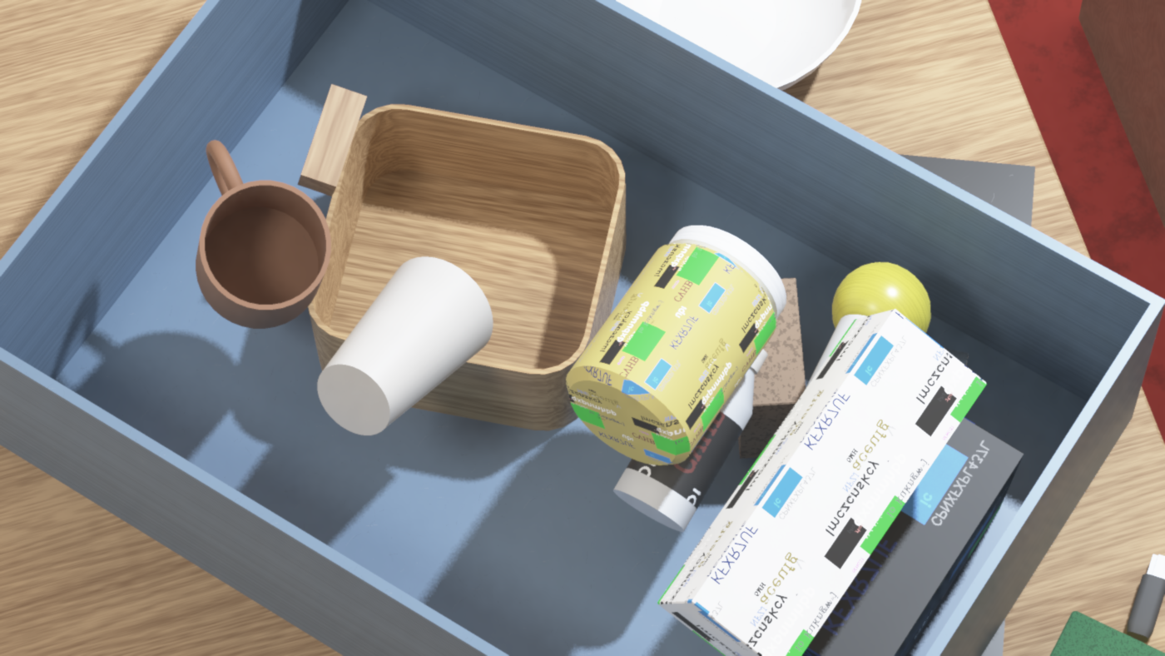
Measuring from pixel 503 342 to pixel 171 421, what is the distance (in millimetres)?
217

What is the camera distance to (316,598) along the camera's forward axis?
6.916 feet

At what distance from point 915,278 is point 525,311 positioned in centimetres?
27.0

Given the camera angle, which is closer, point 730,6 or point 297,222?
point 297,222

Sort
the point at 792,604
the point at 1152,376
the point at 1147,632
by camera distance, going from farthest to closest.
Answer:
the point at 1152,376
the point at 1147,632
the point at 792,604

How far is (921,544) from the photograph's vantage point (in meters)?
2.096

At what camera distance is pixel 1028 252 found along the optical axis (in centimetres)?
212.0

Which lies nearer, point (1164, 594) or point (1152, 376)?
point (1164, 594)

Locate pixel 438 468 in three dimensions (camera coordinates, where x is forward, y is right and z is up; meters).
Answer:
(2.230, -0.091, -0.089)

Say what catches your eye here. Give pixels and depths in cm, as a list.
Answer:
- bin (493,227): 229.9 cm
- plug (1147,601): 216.9 cm

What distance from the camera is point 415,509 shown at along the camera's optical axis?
2218 mm

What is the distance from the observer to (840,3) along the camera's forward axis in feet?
7.647

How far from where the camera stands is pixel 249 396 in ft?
7.396

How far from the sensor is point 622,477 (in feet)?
6.965

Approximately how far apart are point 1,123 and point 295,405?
0.291m

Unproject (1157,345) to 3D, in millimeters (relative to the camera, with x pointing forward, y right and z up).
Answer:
(3218, 524, -16)

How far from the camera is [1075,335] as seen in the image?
217.4 centimetres

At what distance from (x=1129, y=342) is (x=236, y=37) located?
23.54 inches
